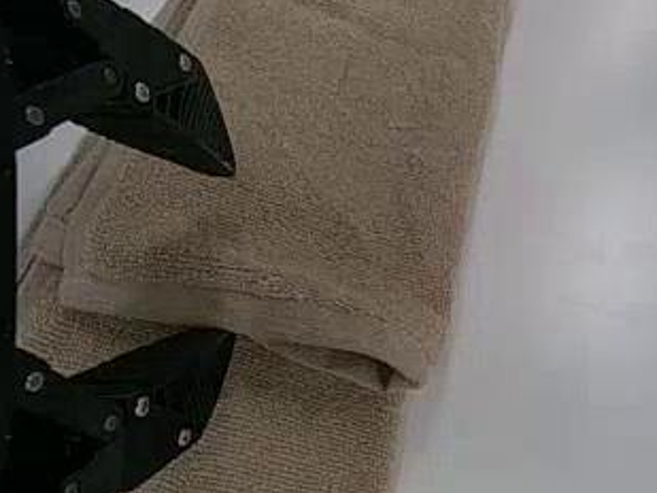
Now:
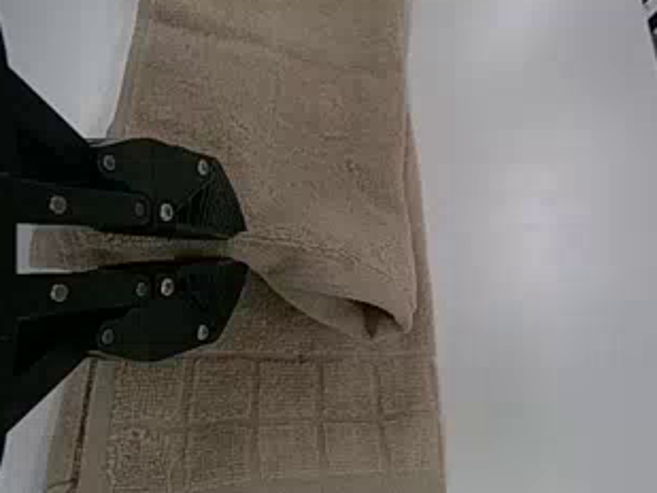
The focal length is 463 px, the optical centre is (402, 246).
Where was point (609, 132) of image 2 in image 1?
out of view
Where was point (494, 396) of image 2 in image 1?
out of view
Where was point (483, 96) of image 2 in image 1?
[564, 167]
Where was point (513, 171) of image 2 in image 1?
[586, 272]
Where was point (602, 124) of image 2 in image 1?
out of view
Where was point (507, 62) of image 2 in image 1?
[602, 122]
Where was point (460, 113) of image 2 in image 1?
[529, 188]
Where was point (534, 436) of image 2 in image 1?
out of view
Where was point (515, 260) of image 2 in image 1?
[567, 402]
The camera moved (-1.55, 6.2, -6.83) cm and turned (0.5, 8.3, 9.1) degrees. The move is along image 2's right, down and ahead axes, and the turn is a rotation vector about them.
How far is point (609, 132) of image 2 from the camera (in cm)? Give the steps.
Same point in image 1: out of view, so can't triangulate
Estimated depth ≈ 42.8 cm
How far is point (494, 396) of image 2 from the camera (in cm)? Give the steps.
Same point in image 1: out of view, so can't triangulate
Estimated depth ≈ 26.9 cm
